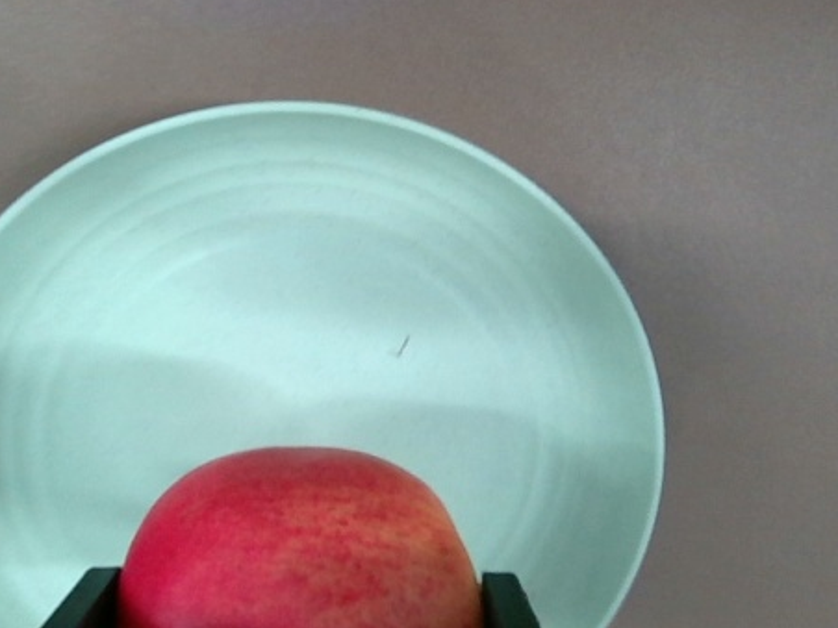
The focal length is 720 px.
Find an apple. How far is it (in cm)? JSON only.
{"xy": [303, 602], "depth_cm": 11.8}
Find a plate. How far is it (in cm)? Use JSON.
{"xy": [262, 273], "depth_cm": 21.7}
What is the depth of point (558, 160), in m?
0.219
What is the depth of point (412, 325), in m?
0.226
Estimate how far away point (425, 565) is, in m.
0.127
